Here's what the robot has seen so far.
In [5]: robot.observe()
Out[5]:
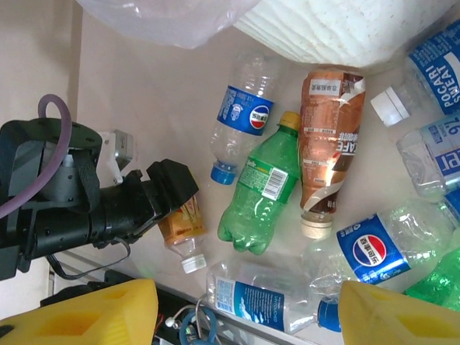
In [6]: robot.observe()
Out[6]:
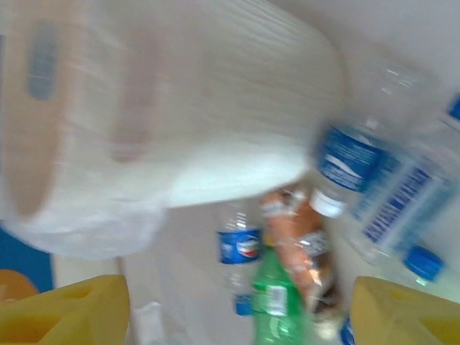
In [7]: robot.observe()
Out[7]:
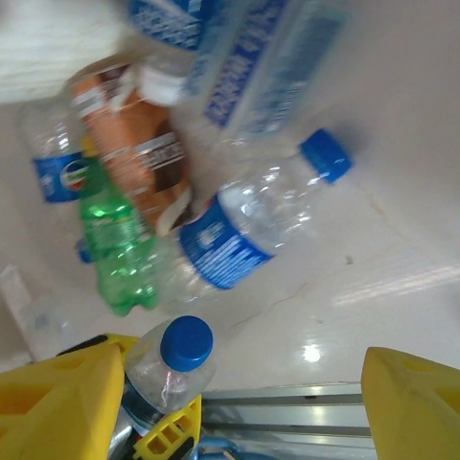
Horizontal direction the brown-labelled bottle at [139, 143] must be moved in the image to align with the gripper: right.
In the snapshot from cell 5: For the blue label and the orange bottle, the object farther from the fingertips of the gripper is the orange bottle.
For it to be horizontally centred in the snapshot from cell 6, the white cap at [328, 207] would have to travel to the left.
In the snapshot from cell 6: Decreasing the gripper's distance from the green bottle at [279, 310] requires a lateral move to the right.
